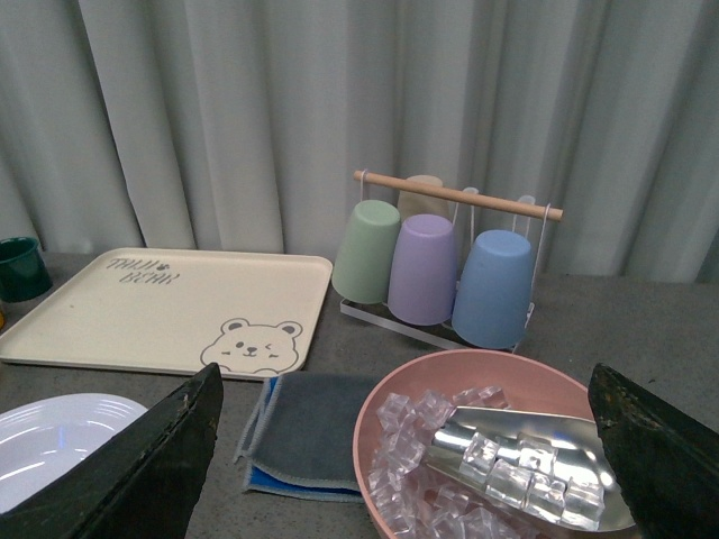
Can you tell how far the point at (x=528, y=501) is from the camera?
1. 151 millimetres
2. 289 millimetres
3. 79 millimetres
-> 2. 289 millimetres
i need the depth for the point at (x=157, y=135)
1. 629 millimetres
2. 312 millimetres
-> 1. 629 millimetres
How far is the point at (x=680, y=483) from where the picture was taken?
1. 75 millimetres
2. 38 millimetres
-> 1. 75 millimetres
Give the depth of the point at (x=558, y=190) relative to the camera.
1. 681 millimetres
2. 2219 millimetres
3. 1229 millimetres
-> 1. 681 millimetres
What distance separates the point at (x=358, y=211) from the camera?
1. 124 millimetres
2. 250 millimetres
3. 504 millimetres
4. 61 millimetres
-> 3. 504 millimetres
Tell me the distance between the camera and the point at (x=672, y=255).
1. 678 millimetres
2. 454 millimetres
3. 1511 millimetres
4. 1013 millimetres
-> 1. 678 millimetres
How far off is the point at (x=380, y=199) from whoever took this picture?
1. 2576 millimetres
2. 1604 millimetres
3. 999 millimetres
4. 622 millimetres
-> 4. 622 millimetres
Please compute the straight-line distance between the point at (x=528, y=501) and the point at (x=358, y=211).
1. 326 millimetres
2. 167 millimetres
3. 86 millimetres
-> 1. 326 millimetres
